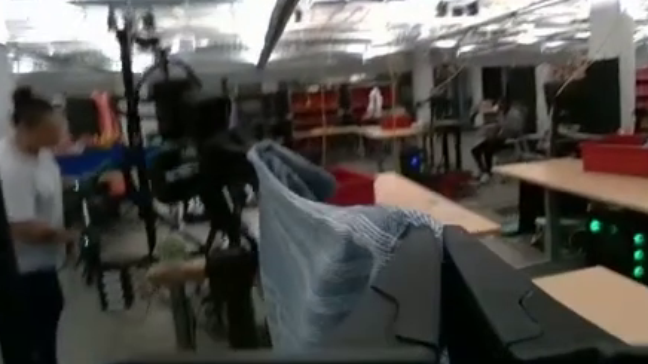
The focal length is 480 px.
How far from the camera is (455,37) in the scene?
4736 millimetres

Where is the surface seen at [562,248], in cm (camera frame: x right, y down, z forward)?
(185.0, 52.1, 355.4)

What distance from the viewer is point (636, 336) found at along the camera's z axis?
3.450ft

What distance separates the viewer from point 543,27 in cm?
478.2

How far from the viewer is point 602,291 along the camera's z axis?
1293 millimetres

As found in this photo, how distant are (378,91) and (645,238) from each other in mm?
2727

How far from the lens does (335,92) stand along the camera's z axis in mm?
4721

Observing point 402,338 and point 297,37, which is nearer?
point 402,338

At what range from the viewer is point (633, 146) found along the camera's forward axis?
9.899ft

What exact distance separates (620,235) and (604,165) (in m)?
0.498

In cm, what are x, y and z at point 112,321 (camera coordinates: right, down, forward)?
(-132.6, 88.4, 323.2)

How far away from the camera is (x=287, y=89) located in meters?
4.744

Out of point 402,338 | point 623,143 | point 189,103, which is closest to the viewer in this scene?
point 402,338

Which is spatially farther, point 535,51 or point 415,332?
point 535,51

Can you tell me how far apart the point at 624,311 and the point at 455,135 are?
382.9 cm

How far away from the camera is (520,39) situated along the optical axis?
188.99 inches

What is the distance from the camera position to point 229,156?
55.9 centimetres

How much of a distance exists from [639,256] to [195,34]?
13.221ft

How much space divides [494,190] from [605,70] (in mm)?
1526

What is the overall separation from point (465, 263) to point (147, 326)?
3.337m

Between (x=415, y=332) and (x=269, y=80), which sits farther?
(x=269, y=80)

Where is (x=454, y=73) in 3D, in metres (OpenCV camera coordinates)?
(1.340, -1.114, 4.823)

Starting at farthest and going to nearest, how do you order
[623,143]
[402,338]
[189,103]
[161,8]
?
1. [161,8]
2. [623,143]
3. [189,103]
4. [402,338]
